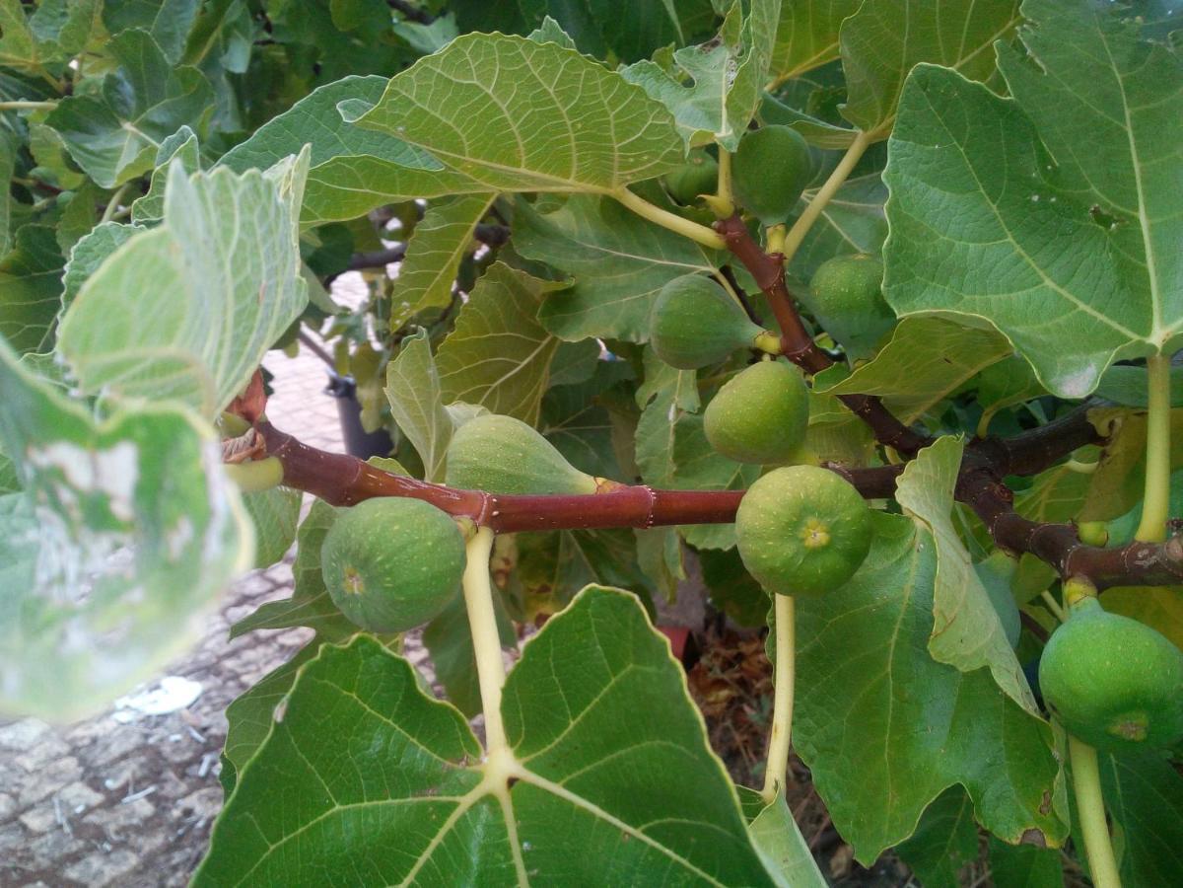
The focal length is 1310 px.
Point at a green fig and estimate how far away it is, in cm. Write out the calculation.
Location: (510, 460)
Endpoints: (449, 445), (595, 481)
Size in pixels = √((595 − 449)² + (481 − 445)²) = 150 px
Real size ≈ 4.7 cm
Distance = focal length × real size / size in pixels = 1310 × 4.7 / 150 = 41.0 cm
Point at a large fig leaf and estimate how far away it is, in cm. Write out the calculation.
Location: (910, 711)
Endpoints: (834, 591), (1007, 840)
Size in pixels = √((1007 − 834)² + (840 − 591)²) = 303 px
Real size ≈ 9.6 cm
Distance = focal length × real size / size in pixels = 1310 × 9.6 / 303 = 41.5 cm
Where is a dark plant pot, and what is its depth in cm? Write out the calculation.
Location: (354, 421)
Endpoints: (330, 373), (374, 455)
Size in pixels = √((374 − 330)² + (455 − 373)²) = 93 px
Real size ≈ 13.1 cm
Distance = focal length × real size / size in pixels = 1310 × 13.1 / 93 = 184.5 cm
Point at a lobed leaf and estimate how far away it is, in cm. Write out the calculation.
Location: (193, 290)
Endpoints: (99, 390), (307, 155)
Size in pixels = √((307 − 99)² + (390 − 155)²) = 314 px
Real size ≈ 6.6 cm
Distance = focal length × real size / size in pixels = 1310 × 6.6 / 314 = 27.5 cm
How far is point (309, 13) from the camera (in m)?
0.871
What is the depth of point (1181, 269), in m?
0.397
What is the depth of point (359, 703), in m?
0.344
